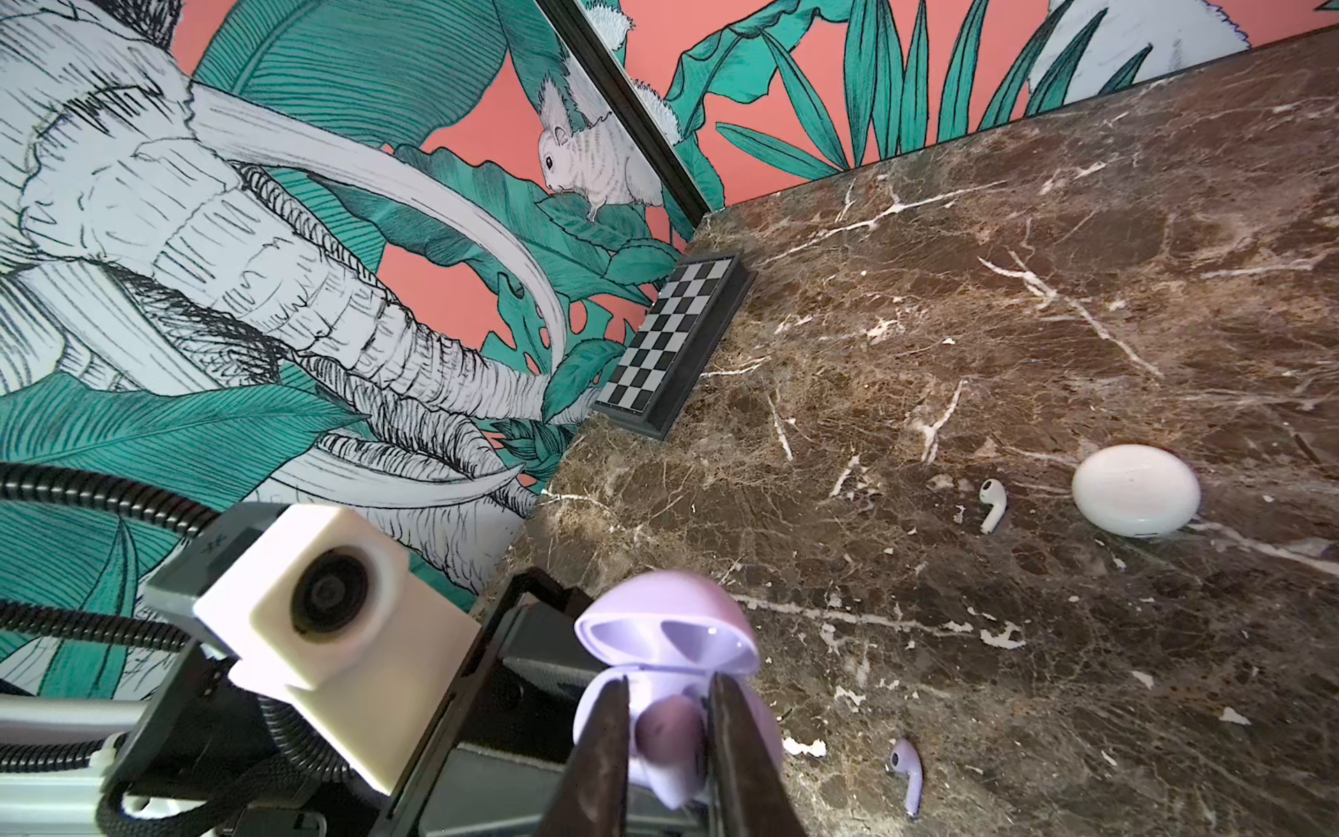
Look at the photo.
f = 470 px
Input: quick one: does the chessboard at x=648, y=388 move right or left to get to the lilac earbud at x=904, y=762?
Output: right
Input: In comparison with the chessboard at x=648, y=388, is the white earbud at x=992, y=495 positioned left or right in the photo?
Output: right
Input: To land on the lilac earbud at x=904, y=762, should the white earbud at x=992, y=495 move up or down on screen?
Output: down
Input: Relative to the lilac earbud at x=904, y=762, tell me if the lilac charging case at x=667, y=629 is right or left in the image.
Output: left
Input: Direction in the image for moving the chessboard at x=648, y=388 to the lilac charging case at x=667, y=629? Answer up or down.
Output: down
